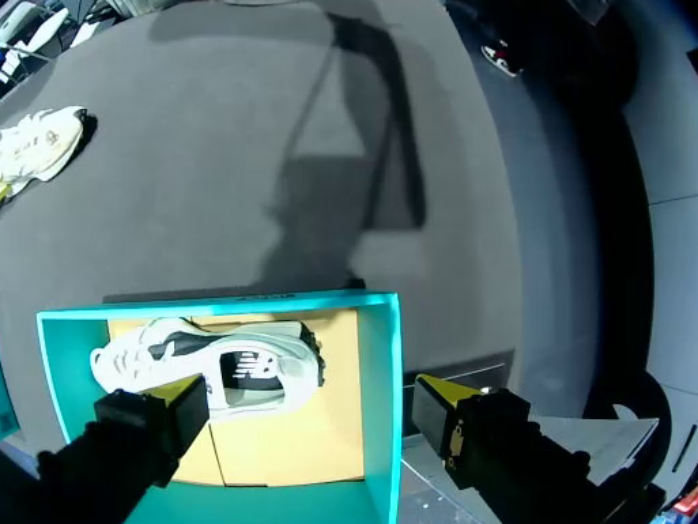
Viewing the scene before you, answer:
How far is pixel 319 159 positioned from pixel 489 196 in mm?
265

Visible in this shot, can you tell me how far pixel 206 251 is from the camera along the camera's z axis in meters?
0.331

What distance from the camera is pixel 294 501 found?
11.36 inches

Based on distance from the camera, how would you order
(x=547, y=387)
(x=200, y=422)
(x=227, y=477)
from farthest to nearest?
(x=547, y=387) → (x=227, y=477) → (x=200, y=422)

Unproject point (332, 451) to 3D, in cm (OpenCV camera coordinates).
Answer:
(-1.8, 26.1, 33.7)

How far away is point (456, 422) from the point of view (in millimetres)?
72

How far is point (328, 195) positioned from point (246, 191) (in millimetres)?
105

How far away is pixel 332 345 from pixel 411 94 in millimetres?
392

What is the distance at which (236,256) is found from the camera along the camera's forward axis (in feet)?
1.108

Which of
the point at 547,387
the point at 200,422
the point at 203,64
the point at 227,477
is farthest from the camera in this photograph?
the point at 547,387

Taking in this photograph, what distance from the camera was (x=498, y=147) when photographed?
0.421 m

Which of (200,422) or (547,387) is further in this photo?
(547,387)

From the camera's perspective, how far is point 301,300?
8.37 inches

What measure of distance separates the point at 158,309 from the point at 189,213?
0.181 meters

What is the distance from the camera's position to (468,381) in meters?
0.384

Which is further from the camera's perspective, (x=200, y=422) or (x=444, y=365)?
(x=444, y=365)

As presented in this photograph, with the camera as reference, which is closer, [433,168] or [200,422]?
[200,422]

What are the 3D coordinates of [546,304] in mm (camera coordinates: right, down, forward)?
(355, 69, 423)

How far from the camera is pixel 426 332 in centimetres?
37.5

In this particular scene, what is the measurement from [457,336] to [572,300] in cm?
29.5

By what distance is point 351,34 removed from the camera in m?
0.386

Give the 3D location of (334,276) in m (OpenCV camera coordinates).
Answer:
(-0.019, 0.019, 0.358)

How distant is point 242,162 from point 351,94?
189 mm
